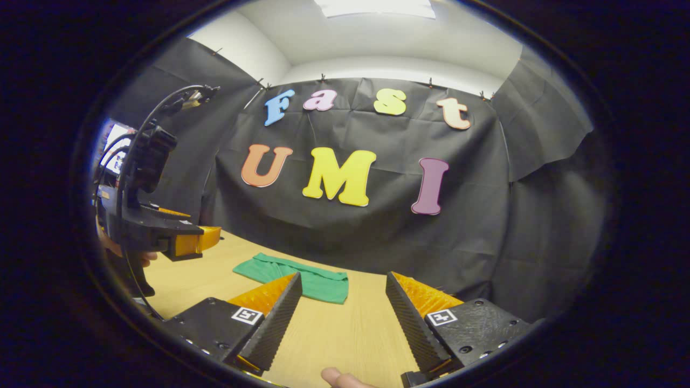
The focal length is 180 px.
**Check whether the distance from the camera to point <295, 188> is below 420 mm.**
No.

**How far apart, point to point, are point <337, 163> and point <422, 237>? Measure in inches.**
23.9 in.

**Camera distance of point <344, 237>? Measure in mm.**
826 mm.

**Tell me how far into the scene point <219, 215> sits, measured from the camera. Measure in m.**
0.901 m.

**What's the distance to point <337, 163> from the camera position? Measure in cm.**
87.9 cm.

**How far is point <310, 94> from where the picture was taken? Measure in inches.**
40.3 in.

